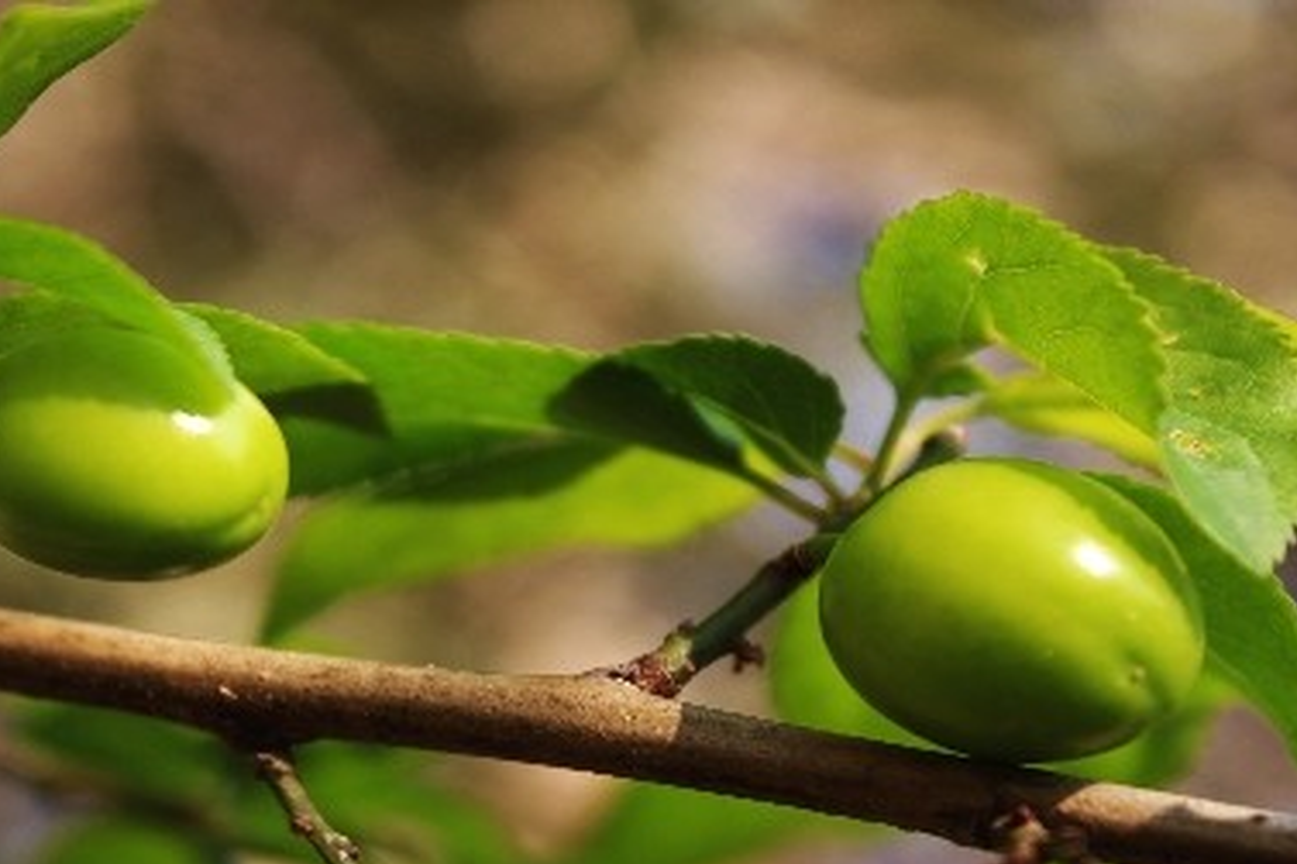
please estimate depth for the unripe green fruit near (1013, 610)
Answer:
20.1cm
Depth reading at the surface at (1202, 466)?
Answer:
19.4cm
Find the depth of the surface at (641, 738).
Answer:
20.7cm
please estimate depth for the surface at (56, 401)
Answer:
20.6cm
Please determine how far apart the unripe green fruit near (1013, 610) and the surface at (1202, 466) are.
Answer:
1.5cm
